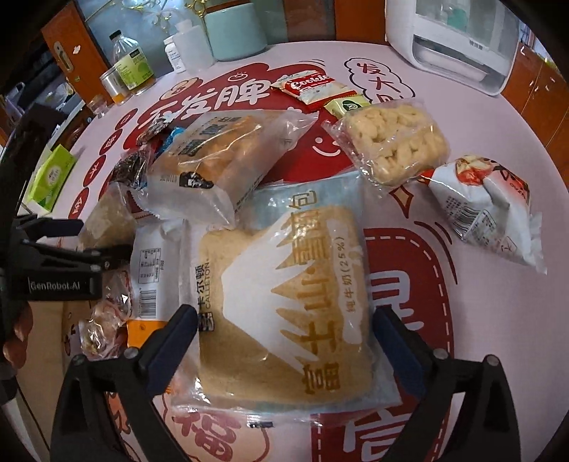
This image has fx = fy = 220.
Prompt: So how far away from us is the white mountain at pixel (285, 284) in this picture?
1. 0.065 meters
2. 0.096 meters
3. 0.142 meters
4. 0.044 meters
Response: 2

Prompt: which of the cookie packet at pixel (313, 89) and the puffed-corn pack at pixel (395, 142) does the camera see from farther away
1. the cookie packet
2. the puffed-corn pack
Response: 1

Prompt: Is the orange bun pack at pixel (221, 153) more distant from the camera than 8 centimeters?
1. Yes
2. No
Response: 1

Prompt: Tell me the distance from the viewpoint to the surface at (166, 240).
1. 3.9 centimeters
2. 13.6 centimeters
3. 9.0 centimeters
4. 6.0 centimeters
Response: 2

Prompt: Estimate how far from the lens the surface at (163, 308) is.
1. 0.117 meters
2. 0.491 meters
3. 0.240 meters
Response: 1

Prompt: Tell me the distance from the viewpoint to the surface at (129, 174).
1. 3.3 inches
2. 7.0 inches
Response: 2

